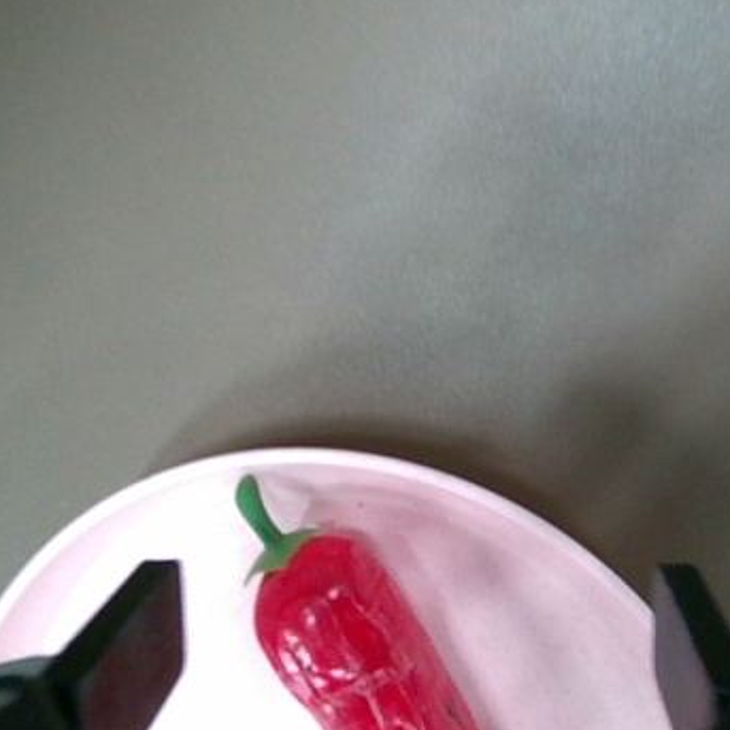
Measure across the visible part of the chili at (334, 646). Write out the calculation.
True size ≈ 3.2 cm
Endpoints: (282, 678), (407, 602)
Apparent size = √((407 - 282)² + (678 - 602)²) = 146 px
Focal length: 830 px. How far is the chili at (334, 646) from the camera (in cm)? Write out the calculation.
Depth = focal length · true size / apparent size = 830 · 3.2 / 146 = 18.2 cm
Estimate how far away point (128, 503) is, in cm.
19.7
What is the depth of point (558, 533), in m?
0.179
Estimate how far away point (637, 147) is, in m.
0.192
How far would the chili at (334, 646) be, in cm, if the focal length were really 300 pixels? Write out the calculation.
Depth = focal length · true size / apparent size = 300 · 3.2 / 146 = 6.6 cm
